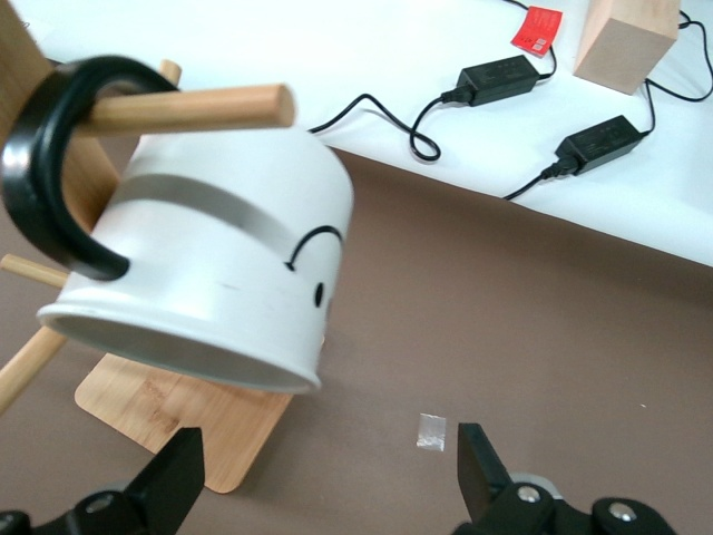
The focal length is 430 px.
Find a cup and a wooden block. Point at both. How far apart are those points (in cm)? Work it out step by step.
Cup: at (213, 268), depth ≈ 13.0 cm
Wooden block: at (623, 39), depth ≈ 59.2 cm
Gap across the image ≈ 51.9 cm
Depth gap = 59.2 - 13.0 = 46.2 cm
Distance = √(gap across the image² + depth gap²) = √(51.9² + 46.2²) = 69.5 cm
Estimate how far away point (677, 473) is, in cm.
39.8
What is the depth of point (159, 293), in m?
0.125
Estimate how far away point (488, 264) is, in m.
0.476
